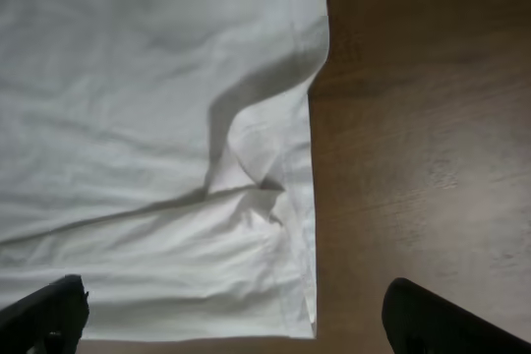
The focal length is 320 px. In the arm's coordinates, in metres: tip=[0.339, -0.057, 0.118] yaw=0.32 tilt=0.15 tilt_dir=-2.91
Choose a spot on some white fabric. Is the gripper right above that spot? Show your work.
White fabric: pixel (116, 155)
Where the gripper would land: (265, 151)
Error right in the picture ≈ -0.109 m
Error up in the picture ≈ -0.010 m
Picture right, in the arm's axes = (cos(yaw), sin(yaw)) = (cos(0.32), sin(0.32)) = (0.949, 0.315)
Picture up, in the arm's axes = (-sin(yaw), cos(yaw)) = (-0.315, 0.949)
Move = error right × picture right + error up × picture up = -0.109 × (0.949, 0.315) + (-0.010) × (-0.315, 0.949) = (-0.100, -0.044) m
New position = tip + move = (0.339, -0.057) + (-0.100, -0.044) = (0.239, -0.101) m
Length of the move = √((-0.100)² + (-0.044)²) = 0.109 m
Lined up (within 0.02 m)? 0.109 ≥ 0.02, so no
